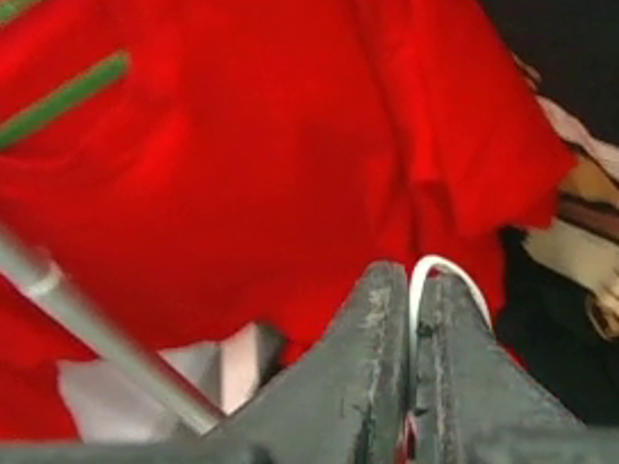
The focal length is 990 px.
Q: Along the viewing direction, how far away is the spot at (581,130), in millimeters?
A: It's roughly 548 millimeters from the lens.
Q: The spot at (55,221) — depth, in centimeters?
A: Roughly 56.4 centimeters.
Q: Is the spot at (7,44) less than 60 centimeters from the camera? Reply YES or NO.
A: YES.
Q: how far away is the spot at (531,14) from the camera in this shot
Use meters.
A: 0.459 meters or so.
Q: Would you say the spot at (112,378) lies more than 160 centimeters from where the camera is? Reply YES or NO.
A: NO.
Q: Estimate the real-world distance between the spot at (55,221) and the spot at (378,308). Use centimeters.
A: They're about 46.5 centimeters apart.
